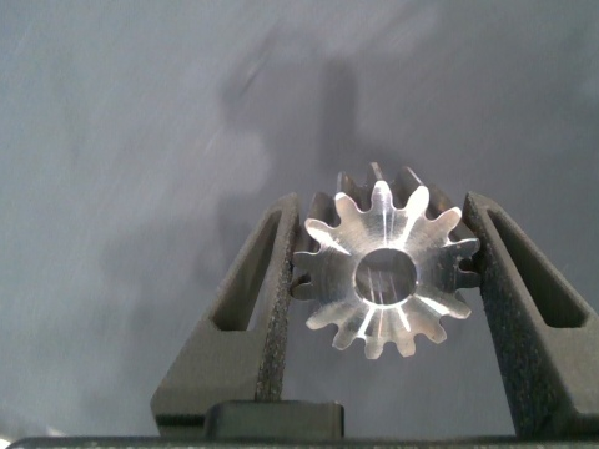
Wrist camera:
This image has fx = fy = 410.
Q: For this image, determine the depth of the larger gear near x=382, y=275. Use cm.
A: 10.2 cm.
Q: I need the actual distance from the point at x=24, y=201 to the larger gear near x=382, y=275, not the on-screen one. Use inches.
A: 7.5 in.
